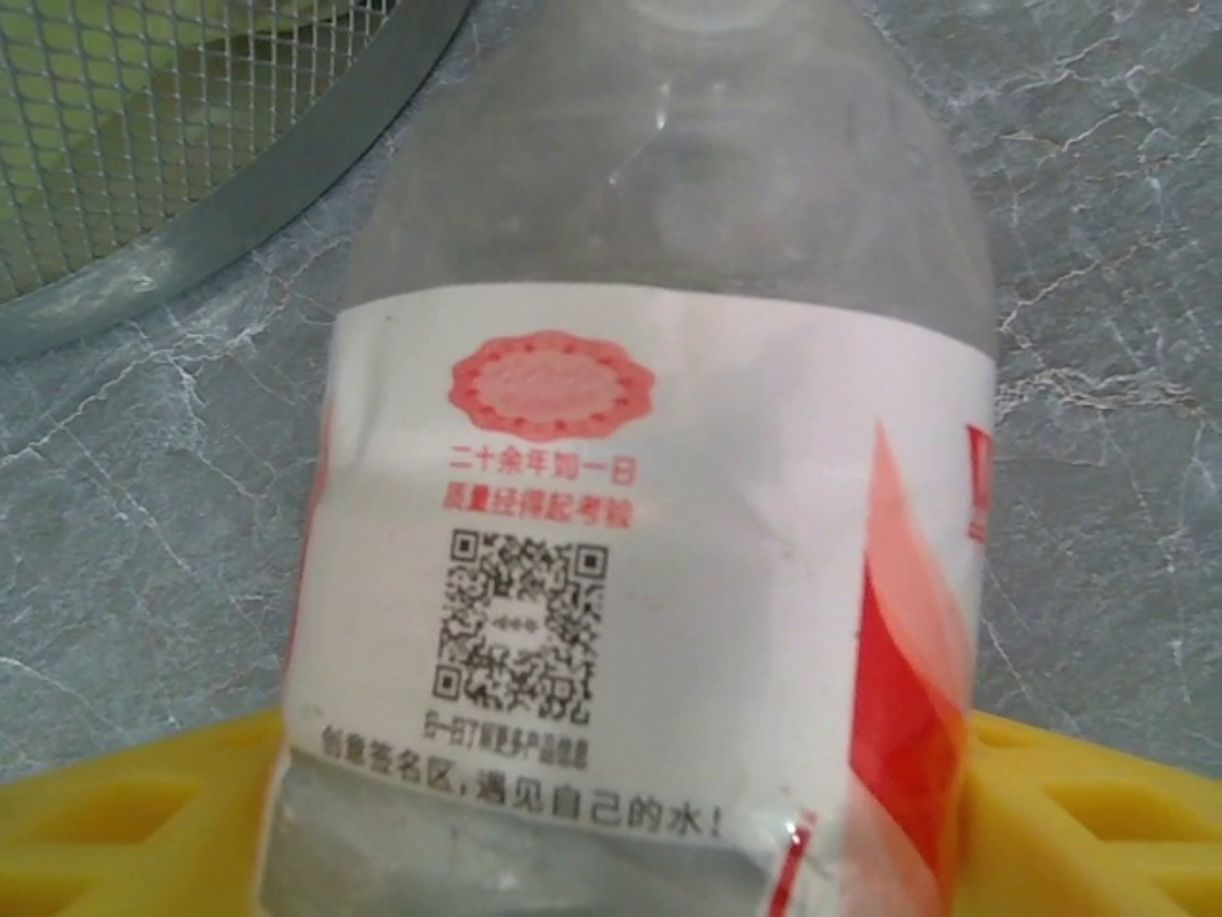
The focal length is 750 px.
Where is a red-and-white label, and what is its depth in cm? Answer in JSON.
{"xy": [642, 574], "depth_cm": 5.2}
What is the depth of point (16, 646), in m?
0.115
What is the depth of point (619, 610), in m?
0.052
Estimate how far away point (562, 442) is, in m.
0.054
